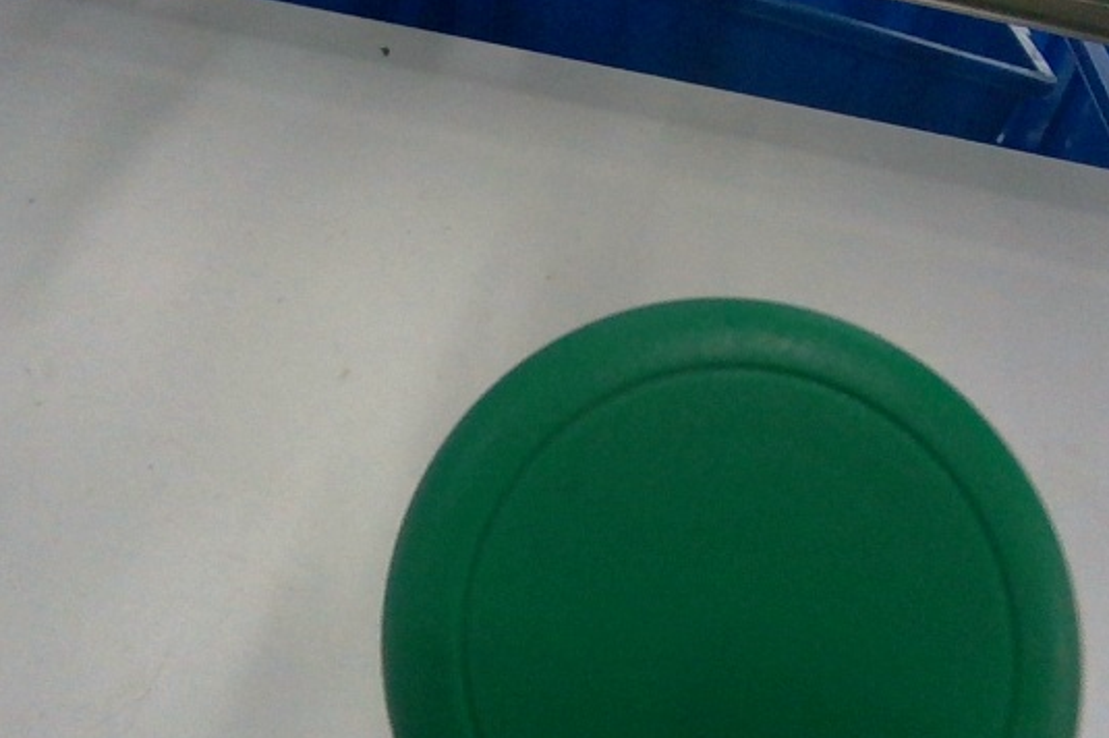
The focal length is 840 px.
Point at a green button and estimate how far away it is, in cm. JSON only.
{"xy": [732, 627], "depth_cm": 6.6}
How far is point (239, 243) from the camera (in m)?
0.34
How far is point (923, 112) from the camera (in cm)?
67.8
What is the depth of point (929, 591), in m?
0.07
